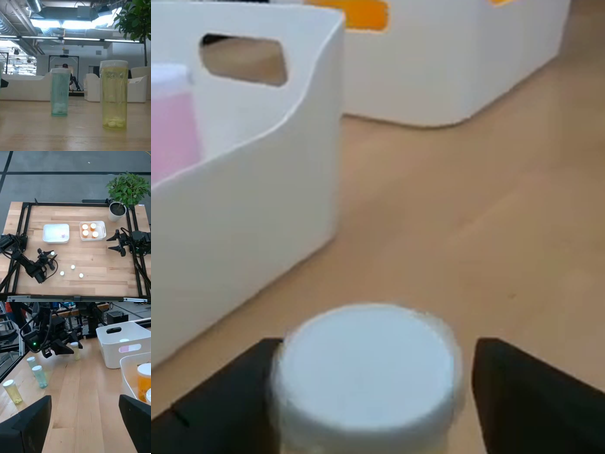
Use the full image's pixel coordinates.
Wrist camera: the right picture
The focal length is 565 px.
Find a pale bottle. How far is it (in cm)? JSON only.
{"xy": [365, 409], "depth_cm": 7.6}
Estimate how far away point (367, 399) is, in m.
0.08
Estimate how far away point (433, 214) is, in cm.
23.3
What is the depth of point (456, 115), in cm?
30.8
